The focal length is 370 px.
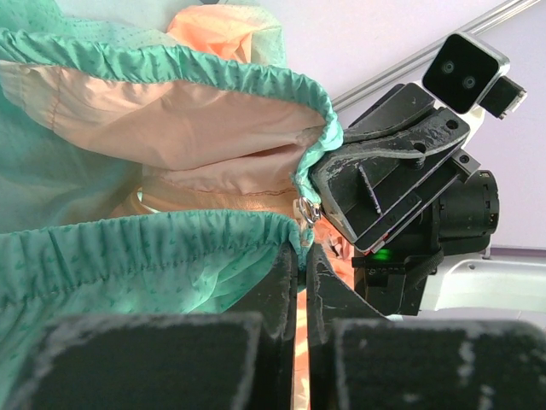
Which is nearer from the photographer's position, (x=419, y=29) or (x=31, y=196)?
(x=31, y=196)

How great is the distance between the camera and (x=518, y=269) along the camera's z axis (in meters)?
0.307

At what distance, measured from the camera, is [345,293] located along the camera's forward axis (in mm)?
91

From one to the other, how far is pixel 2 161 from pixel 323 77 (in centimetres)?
78.0

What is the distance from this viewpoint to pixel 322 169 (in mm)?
152

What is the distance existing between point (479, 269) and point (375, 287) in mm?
98

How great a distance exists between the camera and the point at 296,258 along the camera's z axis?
0.124 meters

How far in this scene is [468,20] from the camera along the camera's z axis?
2.795ft

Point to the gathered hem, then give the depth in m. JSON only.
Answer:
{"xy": [115, 243], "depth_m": 0.154}

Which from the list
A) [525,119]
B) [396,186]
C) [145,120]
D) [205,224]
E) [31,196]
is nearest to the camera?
[205,224]

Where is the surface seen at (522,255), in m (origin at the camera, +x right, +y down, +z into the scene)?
(0.234, 0.048, 0.320)

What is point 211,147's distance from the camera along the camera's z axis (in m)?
0.179

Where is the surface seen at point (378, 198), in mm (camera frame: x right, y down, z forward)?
(63, -4, 212)

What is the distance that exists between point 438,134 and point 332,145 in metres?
0.092

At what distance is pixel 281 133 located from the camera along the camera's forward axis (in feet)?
0.537

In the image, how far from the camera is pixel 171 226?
15.2 cm

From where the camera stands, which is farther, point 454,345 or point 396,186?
point 396,186

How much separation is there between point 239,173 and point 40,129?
16.2 centimetres
